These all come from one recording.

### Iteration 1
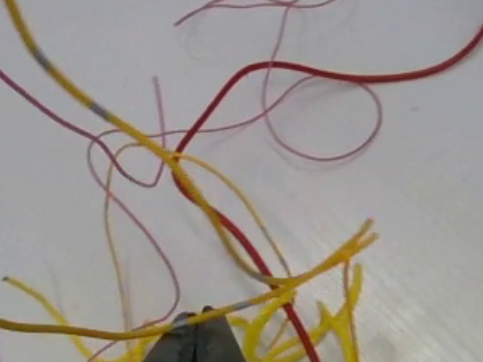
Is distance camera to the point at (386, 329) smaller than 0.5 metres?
Yes.

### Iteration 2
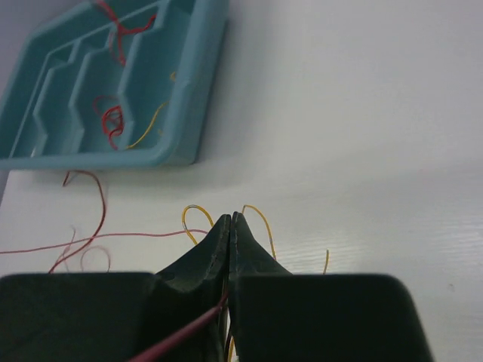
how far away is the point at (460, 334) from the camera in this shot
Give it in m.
0.203
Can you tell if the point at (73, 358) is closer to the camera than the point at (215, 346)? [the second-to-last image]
No.
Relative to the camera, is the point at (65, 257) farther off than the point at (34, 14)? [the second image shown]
No.

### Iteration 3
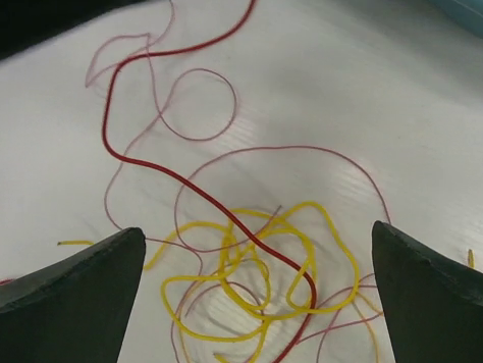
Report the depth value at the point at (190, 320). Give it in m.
0.297
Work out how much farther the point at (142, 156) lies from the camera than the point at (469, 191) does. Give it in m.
0.085

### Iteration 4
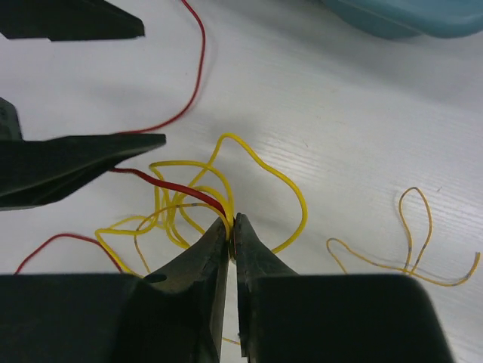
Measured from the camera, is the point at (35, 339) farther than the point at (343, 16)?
No.
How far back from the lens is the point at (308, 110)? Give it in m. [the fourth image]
0.267

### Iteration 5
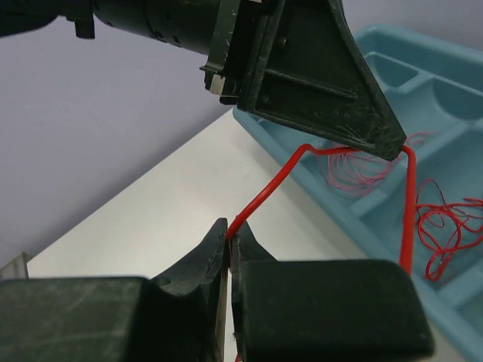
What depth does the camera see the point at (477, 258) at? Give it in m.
0.302
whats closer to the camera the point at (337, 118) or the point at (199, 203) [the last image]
point at (337, 118)
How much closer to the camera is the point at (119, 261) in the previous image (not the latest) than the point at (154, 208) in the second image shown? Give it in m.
0.090
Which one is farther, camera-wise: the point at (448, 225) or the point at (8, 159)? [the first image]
point at (8, 159)
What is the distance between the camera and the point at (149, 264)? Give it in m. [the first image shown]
0.312
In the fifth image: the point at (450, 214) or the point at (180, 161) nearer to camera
point at (450, 214)
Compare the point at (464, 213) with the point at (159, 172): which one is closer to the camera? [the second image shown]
point at (464, 213)
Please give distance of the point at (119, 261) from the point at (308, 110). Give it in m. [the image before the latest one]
0.240
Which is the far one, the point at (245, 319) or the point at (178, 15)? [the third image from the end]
point at (178, 15)
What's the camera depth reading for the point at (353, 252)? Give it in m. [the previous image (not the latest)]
0.248
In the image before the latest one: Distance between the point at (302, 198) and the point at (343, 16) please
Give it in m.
0.157
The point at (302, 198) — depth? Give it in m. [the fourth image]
0.262
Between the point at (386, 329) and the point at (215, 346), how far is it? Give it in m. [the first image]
0.164
